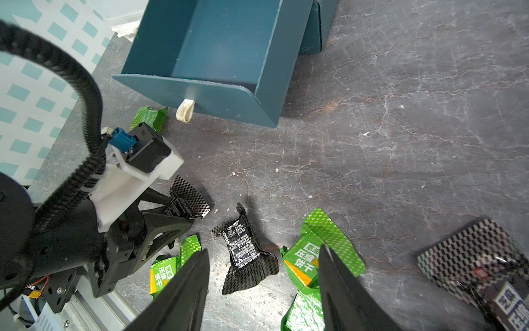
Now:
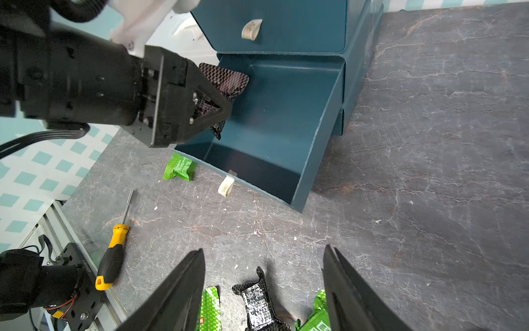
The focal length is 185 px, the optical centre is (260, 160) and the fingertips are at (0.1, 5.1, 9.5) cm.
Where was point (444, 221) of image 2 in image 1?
[438, 118]
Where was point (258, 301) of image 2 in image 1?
[240, 237]
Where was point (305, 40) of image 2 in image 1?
out of view
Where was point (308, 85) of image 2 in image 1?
out of view
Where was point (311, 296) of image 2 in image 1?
[298, 224]
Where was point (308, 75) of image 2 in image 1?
out of view
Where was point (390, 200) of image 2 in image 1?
[378, 110]
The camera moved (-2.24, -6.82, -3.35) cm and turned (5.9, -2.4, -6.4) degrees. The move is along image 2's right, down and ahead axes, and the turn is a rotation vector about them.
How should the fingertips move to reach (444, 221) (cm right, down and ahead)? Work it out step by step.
Same point in image 1: (438, 118)
Lens distortion: small, but non-square pixels can throw off triangulation
Depth ~ 22.3 cm
Right of the camera ~ 22.2 cm
Down from the camera ~ 6.9 cm
Offset = (right, down, depth) - fingertips = (22.2, 6.9, 22.3) - (0.1, 5.1, 9.5) = (22.1, 1.8, 12.8) cm
If I closed now, would that point be between the fingertips? no
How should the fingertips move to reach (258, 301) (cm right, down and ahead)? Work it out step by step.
Same point in image 1: (240, 237)
Lens distortion: small, but non-square pixels can throw off triangulation
Depth ~ 24.3 cm
Right of the camera ~ -0.2 cm
Down from the camera ~ 17.3 cm
Offset = (right, down, depth) - fingertips = (-0.2, 17.3, 24.3) - (0.1, 5.1, 9.5) = (-0.3, 12.2, 14.8) cm
If I closed now, would that point be between the fingertips? no
